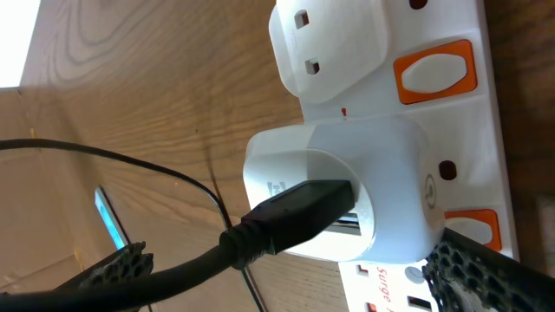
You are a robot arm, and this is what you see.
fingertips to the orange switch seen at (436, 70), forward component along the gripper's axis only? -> About 1.9cm.
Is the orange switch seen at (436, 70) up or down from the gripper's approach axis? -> Up.
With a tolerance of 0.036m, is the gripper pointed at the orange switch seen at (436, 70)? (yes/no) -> No.
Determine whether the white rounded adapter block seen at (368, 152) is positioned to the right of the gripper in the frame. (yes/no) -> Yes.
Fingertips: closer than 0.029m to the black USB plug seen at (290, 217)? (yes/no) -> No.
